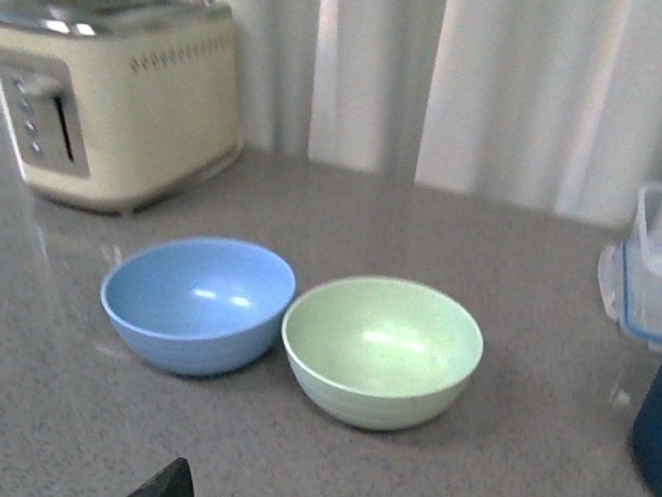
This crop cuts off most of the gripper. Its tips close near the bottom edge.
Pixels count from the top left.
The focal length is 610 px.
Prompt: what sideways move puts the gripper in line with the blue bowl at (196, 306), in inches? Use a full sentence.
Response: The lateral move that lines the hand up with the blue bowl at (196, 306) is 6 in to the left.

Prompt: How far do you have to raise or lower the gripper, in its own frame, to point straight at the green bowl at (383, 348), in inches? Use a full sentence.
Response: The up/down move of the end effector in its own frame that lines it up with the green bowl at (383, 348) is 7 in down.

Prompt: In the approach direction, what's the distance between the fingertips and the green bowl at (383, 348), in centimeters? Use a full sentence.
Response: In the gripper's forward direction, the gap from the tips to the green bowl at (383, 348) measures 32 cm.

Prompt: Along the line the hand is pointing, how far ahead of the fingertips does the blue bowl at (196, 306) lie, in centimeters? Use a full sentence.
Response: Depth-wise, along the approach, the blue bowl at (196, 306) lies in front of the fingers by 35 cm.

